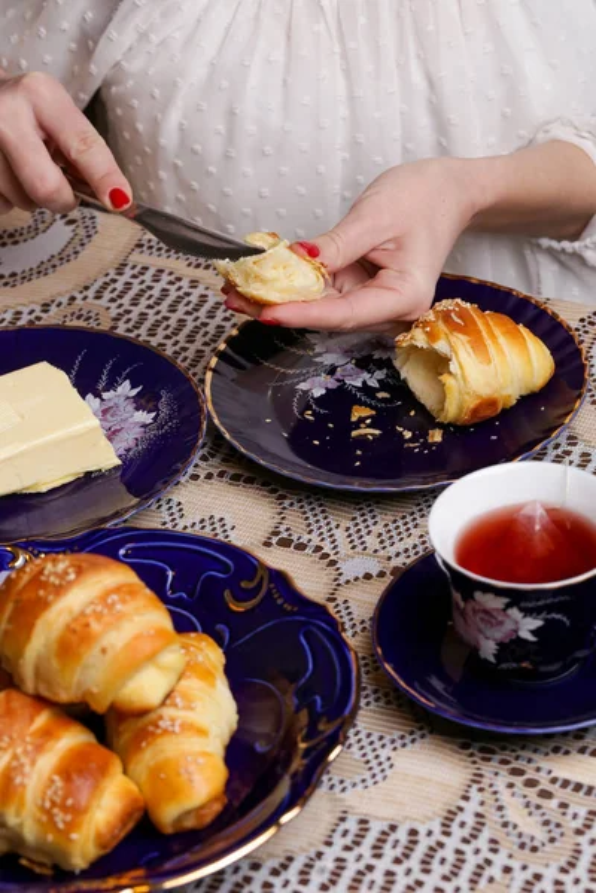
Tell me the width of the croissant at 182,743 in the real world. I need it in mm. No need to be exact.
47
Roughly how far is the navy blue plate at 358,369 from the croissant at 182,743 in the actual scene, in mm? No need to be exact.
329
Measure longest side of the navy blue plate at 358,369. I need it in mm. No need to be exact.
200
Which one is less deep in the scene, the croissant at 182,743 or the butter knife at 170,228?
croissant
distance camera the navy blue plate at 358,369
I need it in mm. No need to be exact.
937
